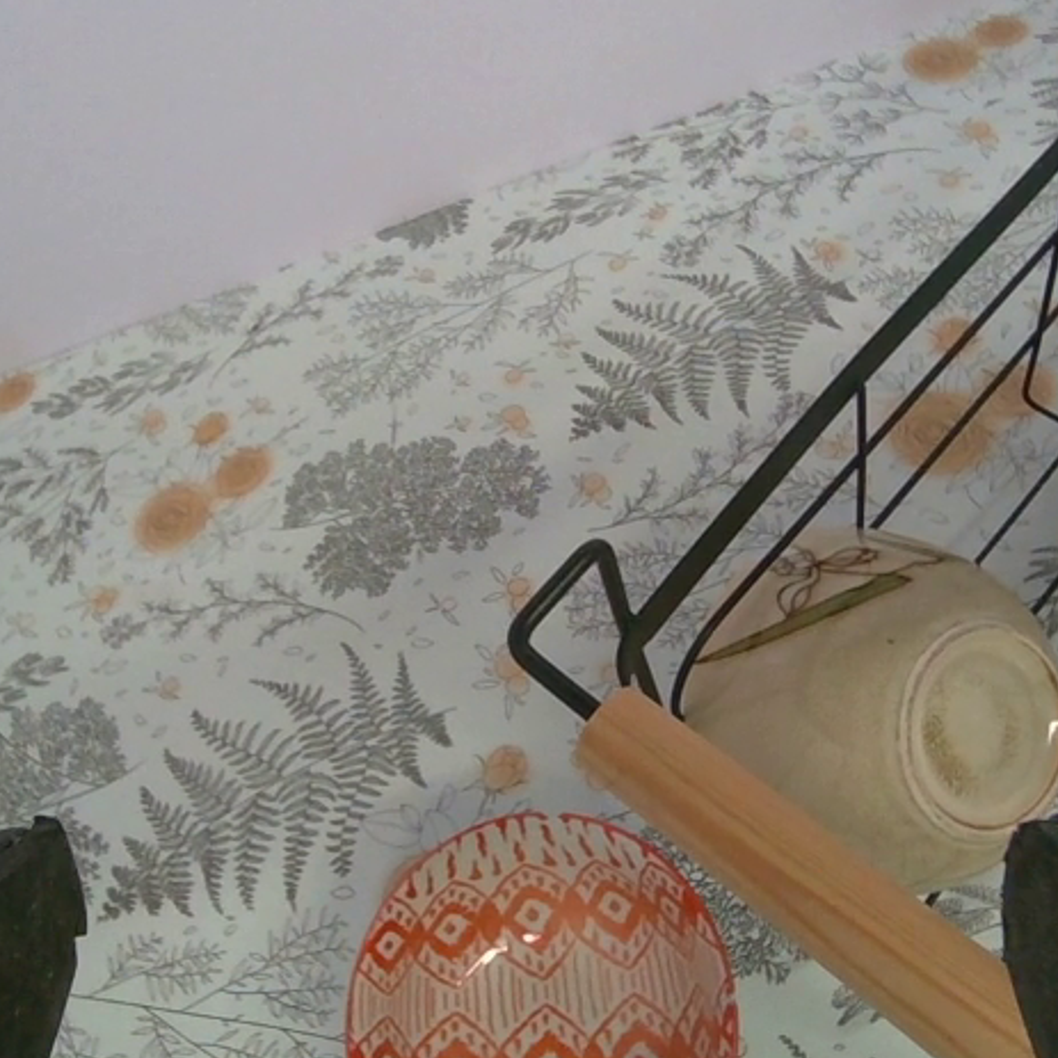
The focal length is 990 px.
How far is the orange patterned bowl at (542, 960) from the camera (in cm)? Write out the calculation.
True size ~ 11.0 cm
Opposite edges: (366, 941), (720, 941)
Size in the image = 720 - 366 = 354 px
Distance = focal length * true size / size in the image = 990 * 11.0 / 354 = 30.8 cm
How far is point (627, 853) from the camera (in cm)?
31.6
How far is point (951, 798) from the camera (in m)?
0.265
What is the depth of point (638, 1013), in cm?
32.4
